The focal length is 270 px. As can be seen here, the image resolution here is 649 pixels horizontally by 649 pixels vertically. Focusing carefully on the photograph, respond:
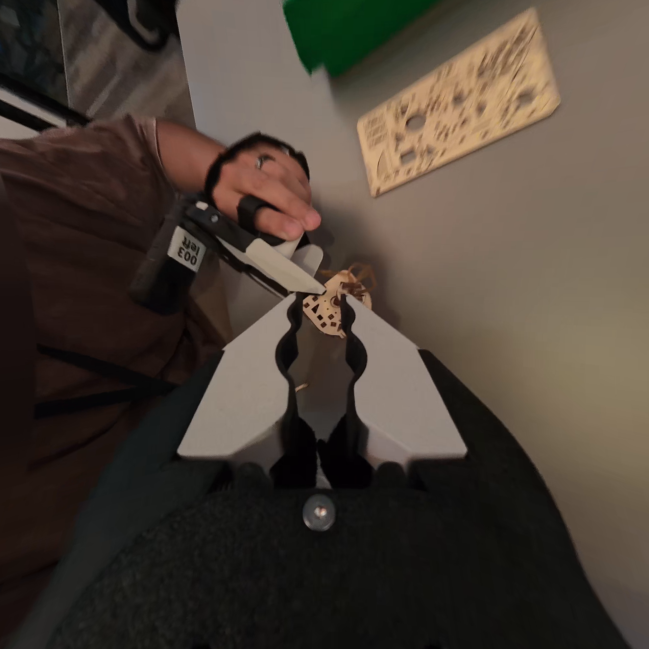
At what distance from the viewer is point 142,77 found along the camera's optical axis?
166.1 cm

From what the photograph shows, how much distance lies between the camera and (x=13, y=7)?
2.298 meters

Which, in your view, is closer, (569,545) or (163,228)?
(569,545)

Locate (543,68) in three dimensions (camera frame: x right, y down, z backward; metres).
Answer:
(0.187, -0.219, -0.233)

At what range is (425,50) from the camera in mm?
281

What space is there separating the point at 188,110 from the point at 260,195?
1768 mm

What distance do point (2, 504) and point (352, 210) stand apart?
0.464 meters

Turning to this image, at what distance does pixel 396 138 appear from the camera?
294 mm

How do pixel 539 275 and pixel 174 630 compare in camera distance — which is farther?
pixel 539 275

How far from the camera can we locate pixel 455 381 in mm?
82

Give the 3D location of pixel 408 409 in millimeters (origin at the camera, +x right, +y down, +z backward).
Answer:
(23, 23, -73)

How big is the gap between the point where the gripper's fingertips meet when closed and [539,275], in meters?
0.211

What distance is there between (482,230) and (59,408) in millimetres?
478

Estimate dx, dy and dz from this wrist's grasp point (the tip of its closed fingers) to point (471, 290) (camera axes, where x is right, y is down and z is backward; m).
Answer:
(0.144, -0.017, -0.112)

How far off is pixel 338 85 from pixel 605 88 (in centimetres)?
25.5

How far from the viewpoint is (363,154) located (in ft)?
1.023

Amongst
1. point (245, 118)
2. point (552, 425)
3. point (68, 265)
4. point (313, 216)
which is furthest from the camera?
point (245, 118)

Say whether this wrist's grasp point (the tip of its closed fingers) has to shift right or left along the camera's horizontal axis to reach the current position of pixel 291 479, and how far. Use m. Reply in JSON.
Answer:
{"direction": "left", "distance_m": 0.038}

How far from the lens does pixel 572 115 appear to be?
8.94 inches

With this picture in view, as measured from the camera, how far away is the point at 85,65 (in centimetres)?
203.0

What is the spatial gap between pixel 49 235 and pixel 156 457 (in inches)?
15.37

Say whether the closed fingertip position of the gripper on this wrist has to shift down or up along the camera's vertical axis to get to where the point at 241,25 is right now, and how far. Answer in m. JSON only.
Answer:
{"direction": "up", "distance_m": 0.427}

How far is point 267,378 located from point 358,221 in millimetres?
279

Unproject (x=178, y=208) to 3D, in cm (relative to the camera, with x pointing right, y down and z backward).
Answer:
(-13.9, -11.0, -25.9)

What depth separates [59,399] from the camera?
30.3cm

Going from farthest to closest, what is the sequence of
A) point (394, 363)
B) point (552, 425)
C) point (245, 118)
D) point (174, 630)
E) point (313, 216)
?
1. point (245, 118)
2. point (552, 425)
3. point (313, 216)
4. point (394, 363)
5. point (174, 630)

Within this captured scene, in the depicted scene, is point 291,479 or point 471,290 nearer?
point 471,290
